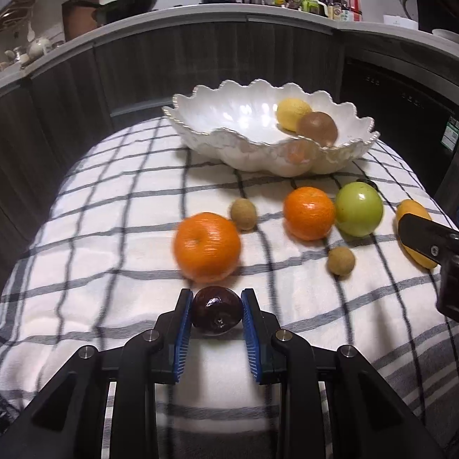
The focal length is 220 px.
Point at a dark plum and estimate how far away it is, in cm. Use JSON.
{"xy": [218, 310], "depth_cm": 10.3}
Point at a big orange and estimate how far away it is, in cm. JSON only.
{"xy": [207, 245], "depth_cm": 13.3}
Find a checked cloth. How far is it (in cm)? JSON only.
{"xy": [96, 247], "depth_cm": 18.1}
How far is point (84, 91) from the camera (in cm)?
62.0
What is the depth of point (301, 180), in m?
0.230
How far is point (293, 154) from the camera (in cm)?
16.9
